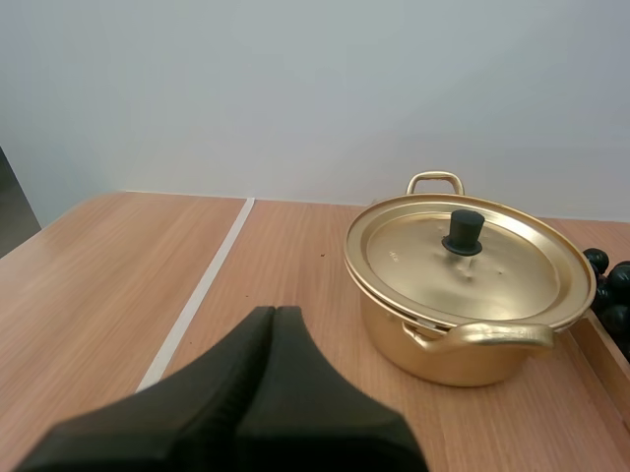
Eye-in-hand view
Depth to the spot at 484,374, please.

0.247 metres

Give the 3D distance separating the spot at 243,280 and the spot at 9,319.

0.192 metres

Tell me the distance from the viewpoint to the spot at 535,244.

0.297 metres

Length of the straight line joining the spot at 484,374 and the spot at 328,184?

0.302 metres

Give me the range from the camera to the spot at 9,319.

0.312 metres

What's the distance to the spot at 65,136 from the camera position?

0.489 metres

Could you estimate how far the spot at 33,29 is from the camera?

0.423 metres

